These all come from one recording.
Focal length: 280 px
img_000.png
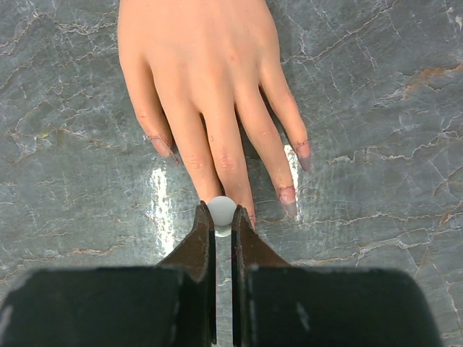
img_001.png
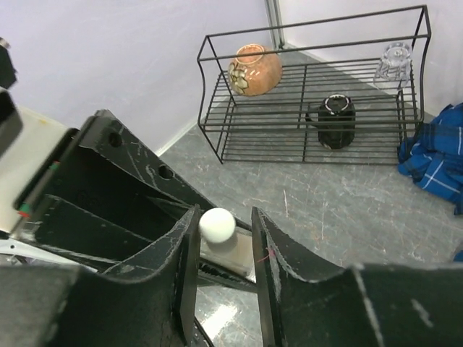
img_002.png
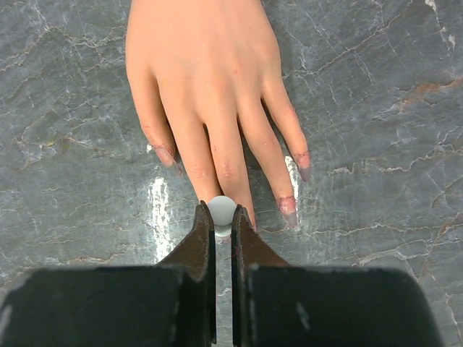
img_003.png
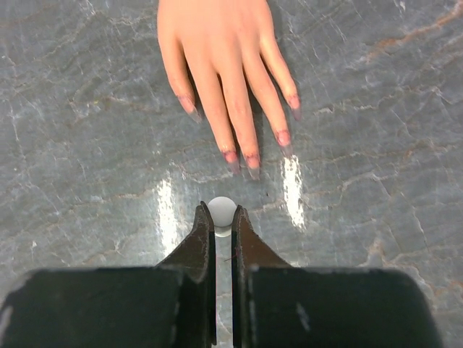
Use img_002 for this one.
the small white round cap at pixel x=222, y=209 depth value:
13.6 centimetres
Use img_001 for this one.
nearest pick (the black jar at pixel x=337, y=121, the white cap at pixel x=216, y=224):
the white cap
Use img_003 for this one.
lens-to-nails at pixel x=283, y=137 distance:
22.7 centimetres
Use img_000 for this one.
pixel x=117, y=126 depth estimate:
18.6 centimetres
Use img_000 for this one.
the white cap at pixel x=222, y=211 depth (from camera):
13.4 centimetres
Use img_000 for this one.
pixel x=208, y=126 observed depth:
15.2 centimetres
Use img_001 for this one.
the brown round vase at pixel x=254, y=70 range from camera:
61.5 centimetres
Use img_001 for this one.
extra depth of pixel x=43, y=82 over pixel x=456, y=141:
9.8 centimetres
